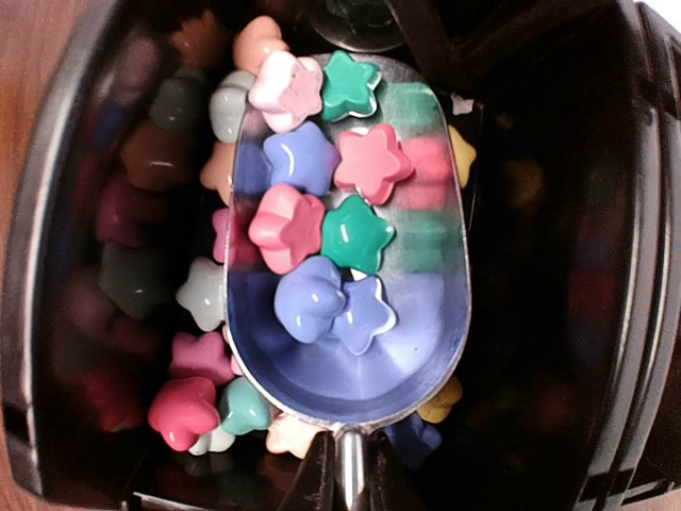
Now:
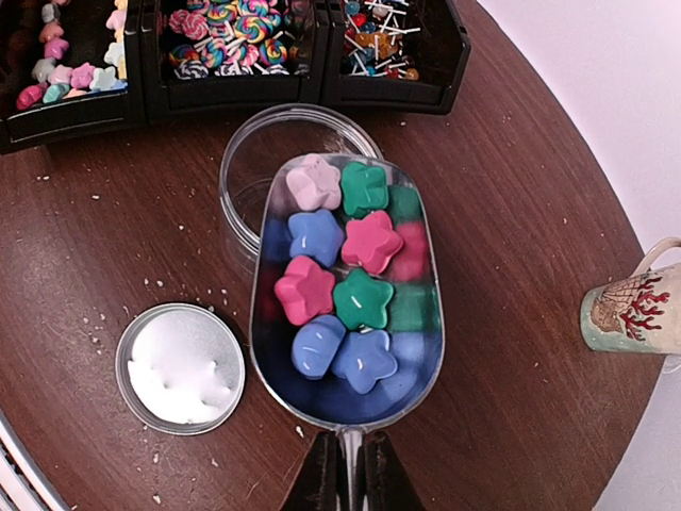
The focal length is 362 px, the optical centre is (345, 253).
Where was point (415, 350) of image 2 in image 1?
moved
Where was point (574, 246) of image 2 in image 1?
out of view
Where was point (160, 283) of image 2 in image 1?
out of view
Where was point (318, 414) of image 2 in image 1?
on the gripper
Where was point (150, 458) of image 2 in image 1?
out of view
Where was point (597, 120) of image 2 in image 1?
out of view
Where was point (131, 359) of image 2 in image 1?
out of view
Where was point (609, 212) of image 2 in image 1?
out of view
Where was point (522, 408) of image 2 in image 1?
out of view
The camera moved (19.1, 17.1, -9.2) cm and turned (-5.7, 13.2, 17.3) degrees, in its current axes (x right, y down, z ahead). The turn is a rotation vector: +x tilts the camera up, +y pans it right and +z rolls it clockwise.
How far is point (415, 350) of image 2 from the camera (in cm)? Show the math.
Same point in image 1: it moved, so can't triangulate
Estimated depth ≈ 10.5 cm
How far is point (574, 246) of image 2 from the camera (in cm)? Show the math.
Same point in image 1: out of view, so can't triangulate
Estimated depth ≈ 36.7 cm
